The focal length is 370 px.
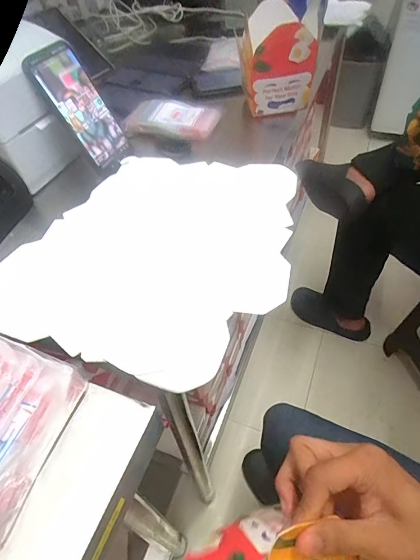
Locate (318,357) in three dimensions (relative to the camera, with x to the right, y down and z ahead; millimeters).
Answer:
(385, 275, 1318)

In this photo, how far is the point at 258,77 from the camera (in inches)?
21.39

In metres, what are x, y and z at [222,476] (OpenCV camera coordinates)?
(0.035, 0.576, 1.085)

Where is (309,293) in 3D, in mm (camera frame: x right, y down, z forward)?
(361, 50, 1337)

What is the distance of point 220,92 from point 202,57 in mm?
152

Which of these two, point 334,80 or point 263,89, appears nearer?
point 263,89

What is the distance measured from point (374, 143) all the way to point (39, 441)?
2.210 m

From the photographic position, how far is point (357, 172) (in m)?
0.798

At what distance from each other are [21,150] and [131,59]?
42.9 cm

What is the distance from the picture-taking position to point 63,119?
1.540ft

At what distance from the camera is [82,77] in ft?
1.613

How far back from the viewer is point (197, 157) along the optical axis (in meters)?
0.564

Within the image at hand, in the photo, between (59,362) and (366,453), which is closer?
(366,453)

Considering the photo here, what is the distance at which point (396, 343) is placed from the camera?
3.617 feet

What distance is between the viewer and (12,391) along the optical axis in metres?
0.289

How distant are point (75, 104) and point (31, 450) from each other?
1.346 feet

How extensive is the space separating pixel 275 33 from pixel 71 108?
11.30 inches

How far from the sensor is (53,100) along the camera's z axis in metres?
0.456

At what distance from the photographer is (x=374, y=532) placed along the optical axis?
0.236 m

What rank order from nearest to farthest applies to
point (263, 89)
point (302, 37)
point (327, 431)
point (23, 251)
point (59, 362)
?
point (59, 362) → point (23, 251) → point (302, 37) → point (263, 89) → point (327, 431)

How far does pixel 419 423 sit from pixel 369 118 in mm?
1434

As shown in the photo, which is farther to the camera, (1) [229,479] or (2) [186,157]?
(1) [229,479]

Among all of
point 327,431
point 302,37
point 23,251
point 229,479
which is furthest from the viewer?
point 229,479
